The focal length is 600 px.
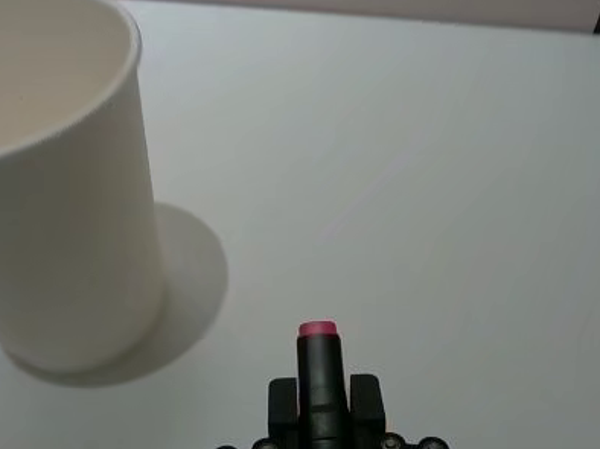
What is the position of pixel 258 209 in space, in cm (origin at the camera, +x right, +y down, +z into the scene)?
(-2.0, -0.7, 28.2)

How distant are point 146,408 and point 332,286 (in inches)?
3.45

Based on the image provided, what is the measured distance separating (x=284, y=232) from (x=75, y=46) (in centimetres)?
11.8

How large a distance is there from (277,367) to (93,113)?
0.122m

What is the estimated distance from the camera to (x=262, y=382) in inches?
8.89

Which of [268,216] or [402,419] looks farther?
[268,216]

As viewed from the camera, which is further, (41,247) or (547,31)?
(547,31)

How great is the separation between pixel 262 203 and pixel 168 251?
1.95 inches

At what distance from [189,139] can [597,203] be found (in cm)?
20.5

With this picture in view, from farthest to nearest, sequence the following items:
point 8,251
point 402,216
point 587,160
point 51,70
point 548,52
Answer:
point 548,52 → point 587,160 → point 402,216 → point 51,70 → point 8,251

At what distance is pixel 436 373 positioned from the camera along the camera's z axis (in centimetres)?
22.8

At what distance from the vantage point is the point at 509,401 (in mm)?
221

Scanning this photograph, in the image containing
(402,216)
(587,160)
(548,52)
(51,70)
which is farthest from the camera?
(548,52)

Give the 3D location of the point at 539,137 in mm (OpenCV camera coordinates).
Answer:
(127, -46, 314)

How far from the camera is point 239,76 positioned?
1.149 ft

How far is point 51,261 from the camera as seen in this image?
0.573 feet

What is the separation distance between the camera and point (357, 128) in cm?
31.8

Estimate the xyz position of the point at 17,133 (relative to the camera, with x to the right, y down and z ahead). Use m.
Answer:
(-0.100, -0.032, 0.212)

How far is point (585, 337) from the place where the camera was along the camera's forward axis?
0.778 feet

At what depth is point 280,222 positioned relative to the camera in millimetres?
276

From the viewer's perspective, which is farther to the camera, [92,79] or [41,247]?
[92,79]

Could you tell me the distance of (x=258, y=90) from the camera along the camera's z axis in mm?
341

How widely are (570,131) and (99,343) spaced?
256 mm
